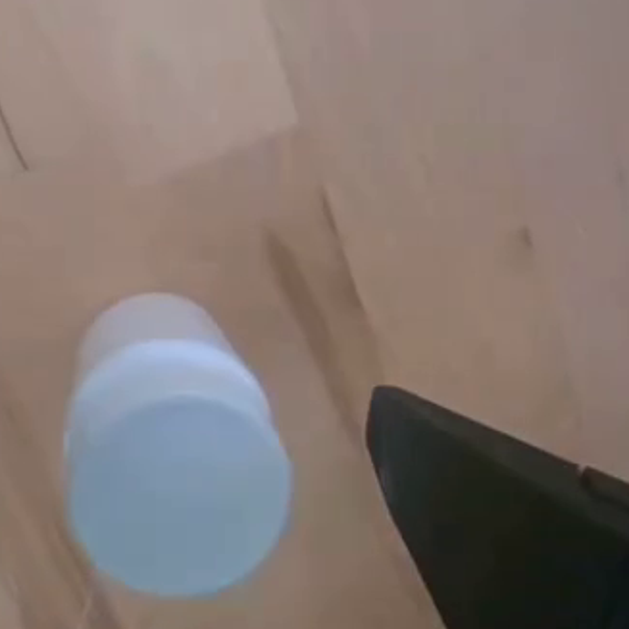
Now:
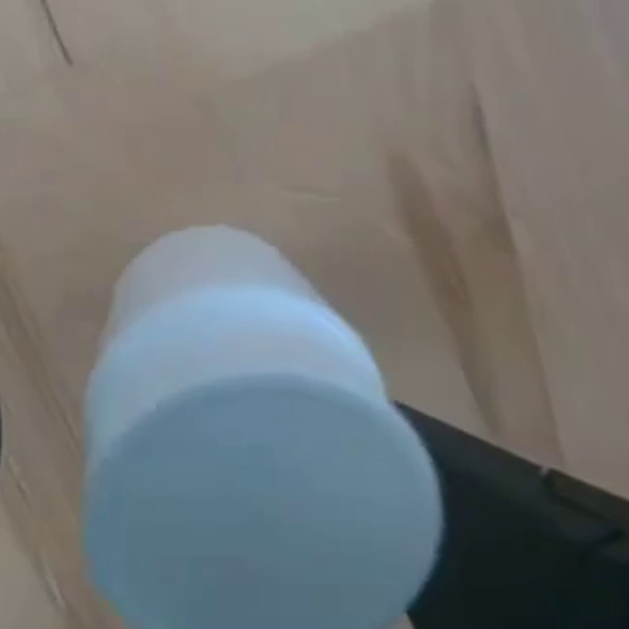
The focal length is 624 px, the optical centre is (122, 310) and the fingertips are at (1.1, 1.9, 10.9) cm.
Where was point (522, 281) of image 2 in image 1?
[372, 331]
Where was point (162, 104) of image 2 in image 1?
[97, 199]
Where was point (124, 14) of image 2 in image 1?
[67, 133]
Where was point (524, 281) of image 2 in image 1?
[373, 331]
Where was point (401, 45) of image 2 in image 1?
[272, 159]
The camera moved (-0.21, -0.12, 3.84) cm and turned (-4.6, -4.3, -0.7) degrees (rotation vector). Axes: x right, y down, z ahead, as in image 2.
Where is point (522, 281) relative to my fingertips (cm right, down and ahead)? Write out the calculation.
Same point in image 1: (372, 331)
Lens distortion: small
Corrected for the turn = (372, 331) rotated by (4.6, 4.3, 0.7) degrees = (428, 284)
Disparity in x = 428 - 522 = -94 px
Pixels from centre = 428 - 122 = 306 px
Depth = (focal length * move right - pixels from centre * move ahead) / disparity = (624 * (-0.21) - 306 * 3.84) / (-94) = (-131.04 - 1175.04) / (-94) = -1306.08 / (-94) = 13.9 cm
Right of the camera = (x - centre x) * depth / focal length = (522 - 122) * 13.9 / 624 = 8.9 cm
Down from the camera = (y - centre y) * depth / focal length = (281 - 310) * 13.9 / 624 = -0.6 cm
Offset = (right, down, depth) - fingertips = (8.9, -0.6, 13.9) - (1.1, 1.9, 10.9) = (7.8, -2.5, 3.0) cm
Would the fingertips close on that exact spot? no
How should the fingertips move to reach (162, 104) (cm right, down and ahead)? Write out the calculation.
Same point in image 1: (97, 199)
Lens distortion: small
Corrected for the turn = (97, 199) rotated by (4.6, 4.3, 0.7) degrees = (146, 146)
Disparity in y = 146 - 104 = 42 px
Pixels from centre = 146 - 310 = -164 px
Depth = (focal length * move down - pixels from centre * move ahead) / disparity = (624 * (-0.12) - (-164) * 3.84) / 42 = (-74.88 - (-629.76)) / 42 = 554.88 / 42 = 13.2 cm
Right of the camera = (x - centre x) * depth / focal length = (162 - 122) * 13.2 / 624 = 0.8 cm
Down from the camera = (y - centre y) * depth / focal length = (104 - 310) * 13.2 / 624 = -4.4 cm
Offset = (right, down, depth) - fingertips = (0.8, -4.4, 13.2) - (1.1, 1.9, 10.9) = (-0.3, -6.3, 2.3) cm
Would the fingertips close on that exact spot? no
